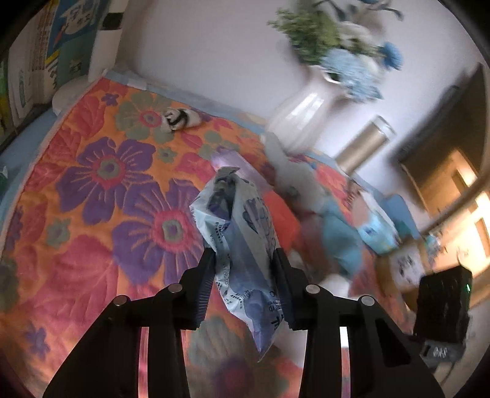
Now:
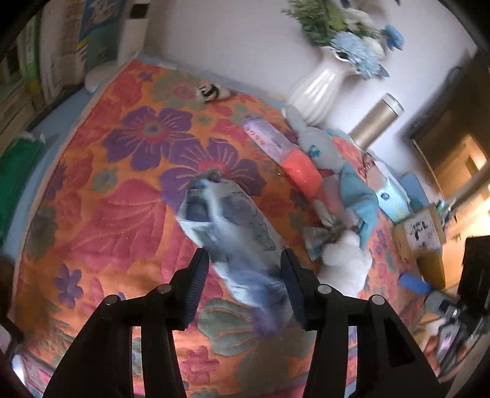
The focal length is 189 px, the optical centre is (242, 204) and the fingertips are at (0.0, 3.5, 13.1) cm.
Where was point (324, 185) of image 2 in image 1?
[302, 232]
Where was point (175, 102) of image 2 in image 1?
[139, 131]
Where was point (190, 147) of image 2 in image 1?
[147, 192]
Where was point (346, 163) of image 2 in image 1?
[329, 202]
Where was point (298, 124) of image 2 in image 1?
[277, 156]
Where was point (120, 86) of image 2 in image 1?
[81, 112]
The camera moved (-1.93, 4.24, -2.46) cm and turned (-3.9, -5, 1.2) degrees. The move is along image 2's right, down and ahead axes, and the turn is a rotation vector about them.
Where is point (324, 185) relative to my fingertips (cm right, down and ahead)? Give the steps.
In image 1: (302, 232)
Lens distortion: too large to triangulate
Estimated depth ≈ 23.9 cm
Right of the camera ≈ 11.1 cm
Down from the camera ≈ -2.7 cm
Offset = (right, down, depth) − fingertips = (11.1, -2.7, 23.9) − (0.0, 3.5, 13.1) = (11.1, -6.2, 10.8) cm
Would the fingertips close on that exact spot? no
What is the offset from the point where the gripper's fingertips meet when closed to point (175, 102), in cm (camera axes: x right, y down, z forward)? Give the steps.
In image 1: (139, 131)
Lens distortion: too large to triangulate
Estimated depth ≈ 22.5 cm
Right of the camera ≈ -9.5 cm
Down from the camera ≈ -14.5 cm
Offset = (right, down, depth) − fingertips = (-9.5, -14.5, 22.5) − (0.0, 3.5, 13.1) = (-9.5, -18.0, 9.4) cm
Would the fingertips close on that exact spot? no
